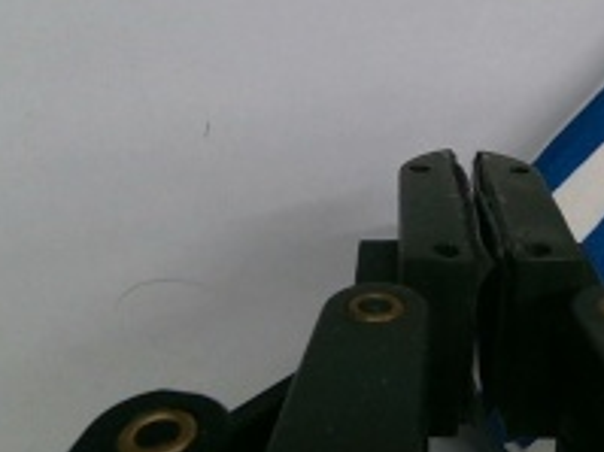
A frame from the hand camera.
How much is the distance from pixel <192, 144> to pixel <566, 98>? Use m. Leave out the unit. 0.084
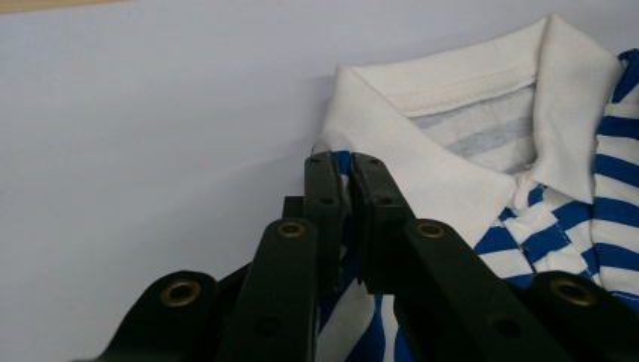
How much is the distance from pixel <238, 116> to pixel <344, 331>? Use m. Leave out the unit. 0.087
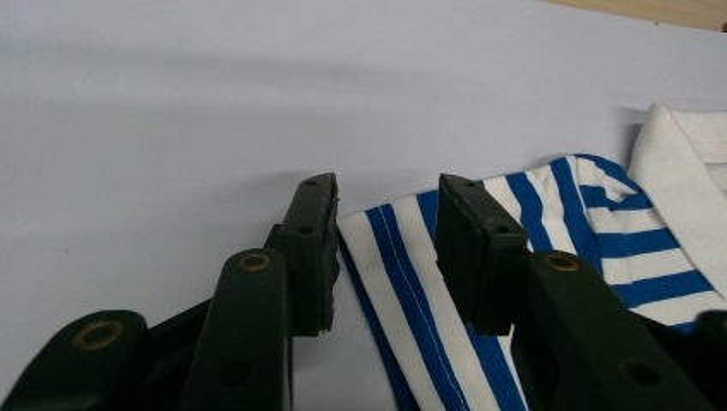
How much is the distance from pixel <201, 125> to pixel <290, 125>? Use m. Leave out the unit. 0.026
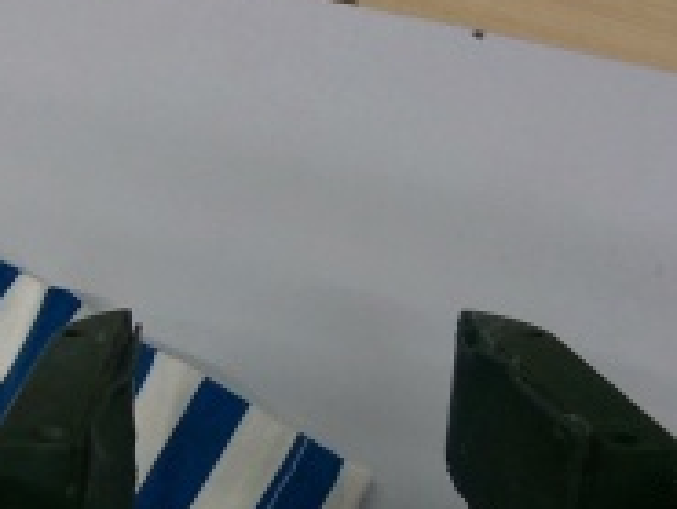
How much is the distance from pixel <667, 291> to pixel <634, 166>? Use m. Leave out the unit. 0.028
